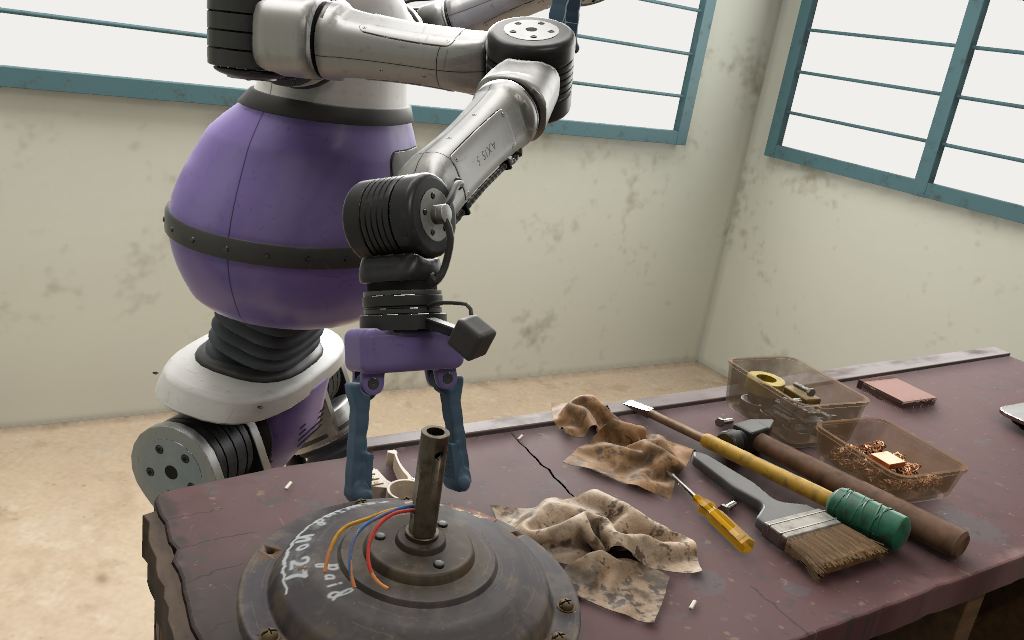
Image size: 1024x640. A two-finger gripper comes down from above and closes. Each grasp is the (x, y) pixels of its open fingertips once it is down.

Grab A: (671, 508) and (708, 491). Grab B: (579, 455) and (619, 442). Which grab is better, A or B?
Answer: A

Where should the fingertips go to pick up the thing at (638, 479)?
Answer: [[659, 504], [699, 486]]

